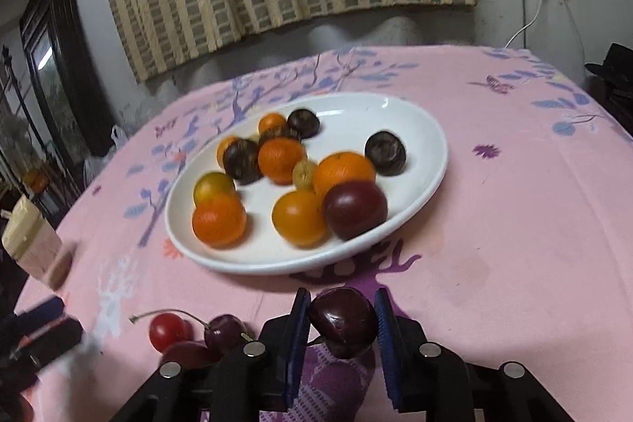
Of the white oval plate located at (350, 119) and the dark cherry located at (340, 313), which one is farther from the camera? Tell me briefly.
My answer is the white oval plate.
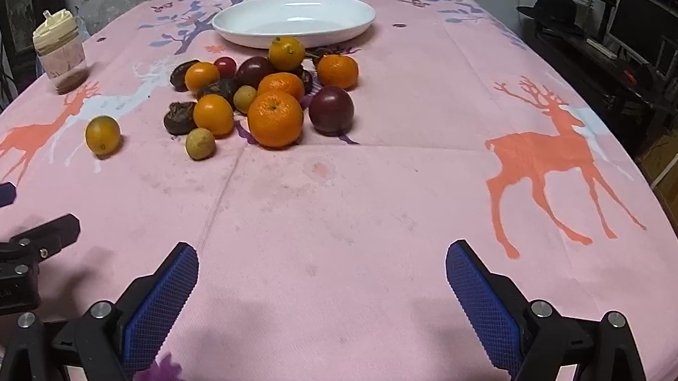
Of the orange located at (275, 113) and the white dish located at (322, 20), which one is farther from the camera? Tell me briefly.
My answer is the white dish.
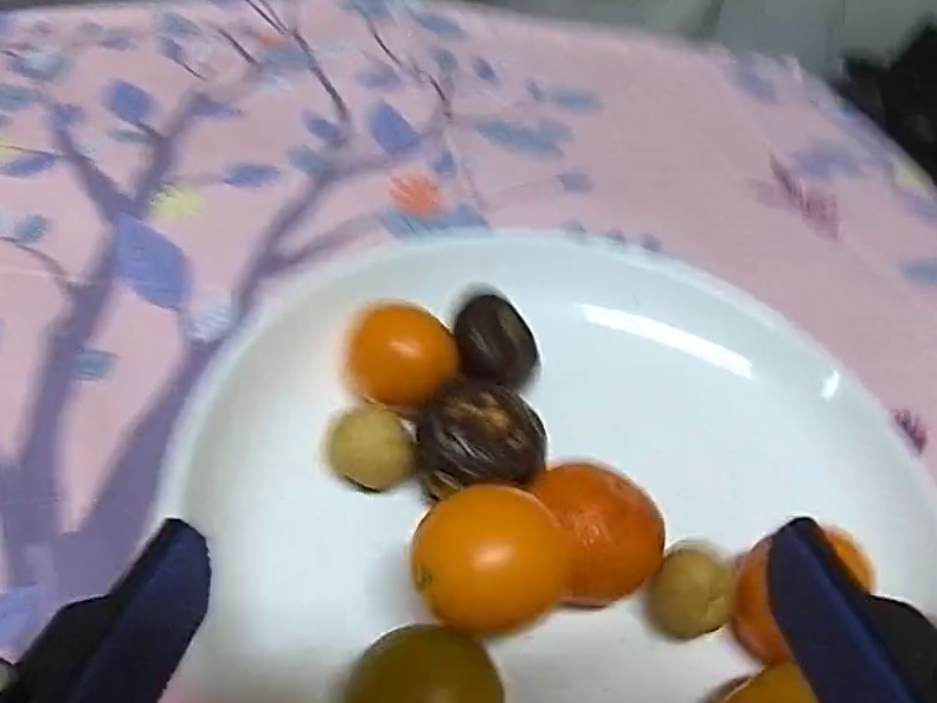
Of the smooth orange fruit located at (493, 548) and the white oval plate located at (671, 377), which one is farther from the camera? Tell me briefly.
My answer is the white oval plate.
